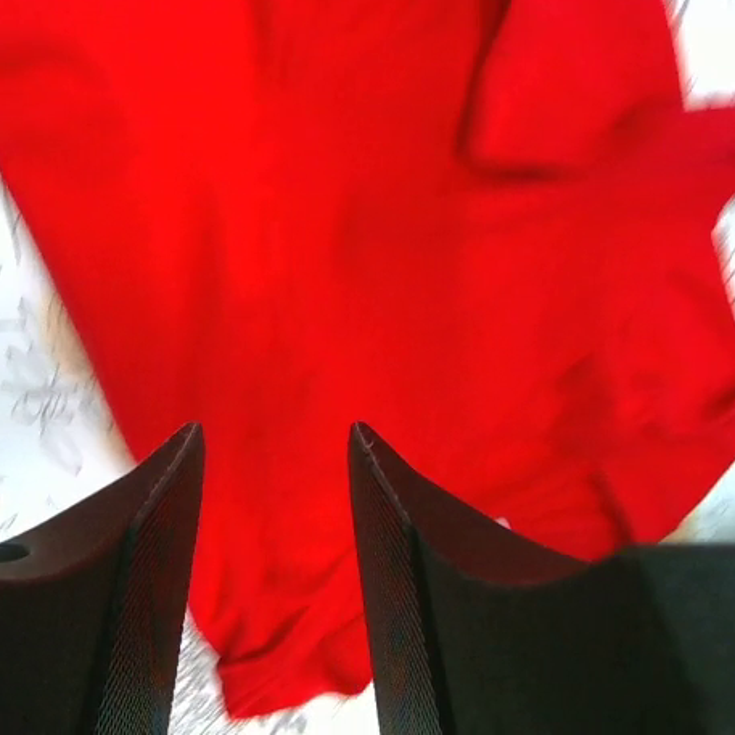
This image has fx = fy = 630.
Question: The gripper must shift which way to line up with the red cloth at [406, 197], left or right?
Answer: right

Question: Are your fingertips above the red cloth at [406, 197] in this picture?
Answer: no

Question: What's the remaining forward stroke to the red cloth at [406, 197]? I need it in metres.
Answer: 0.11 metres

